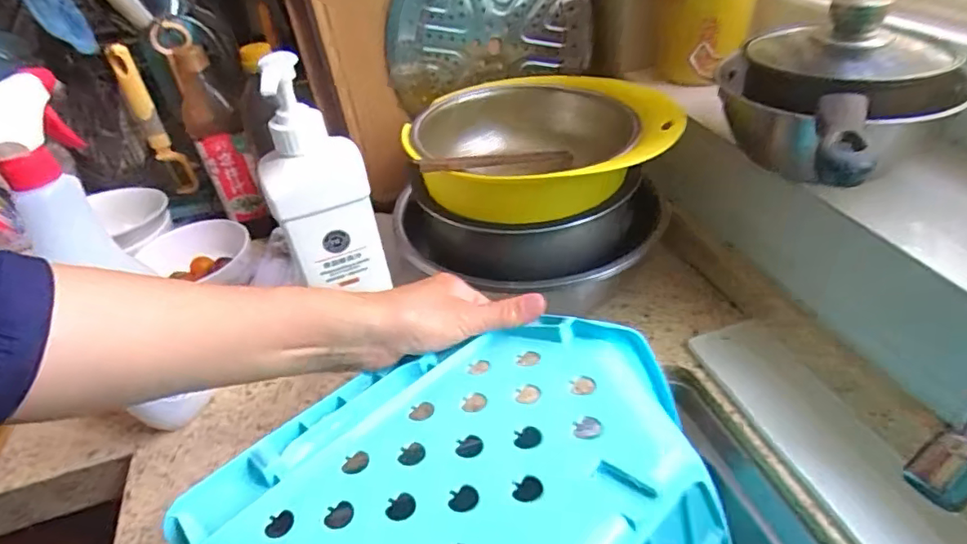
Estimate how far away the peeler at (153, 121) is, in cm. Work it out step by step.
Edge pixels: (108, 45), (192, 193)
Real size ~ 21.3 cm
Size in the image = sqrt((192 - 108)**2 + (193 - 45)**2) = 170 px
Focal length ~ 560 px
Distance = focal length * real size / size in the image = 560 * 21.3 / 170 = 70.2 cm
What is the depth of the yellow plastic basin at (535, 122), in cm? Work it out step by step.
Edge pixels: (403, 151), (686, 126)
Real size ~ 28.5 cm
Size in the image = sqrt((686 - 403)**2 + (151 - 126)**2) = 284 px
Distance = focal length * real size / size in the image = 560 * 28.5 / 284 = 56.2 cm
